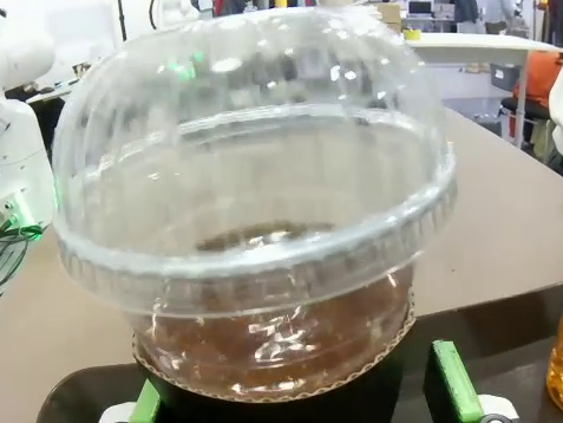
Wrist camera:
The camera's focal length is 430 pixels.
The scene depth at the point at column 174, row 391 is 8.8 cm.
Looking at the point at column 431, row 184 and the point at column 18, row 141, what sits nearer the lens is the point at column 431, row 184.
A string stretched from the point at column 174, row 391 to the point at column 27, row 31 would measure 86.7 cm.
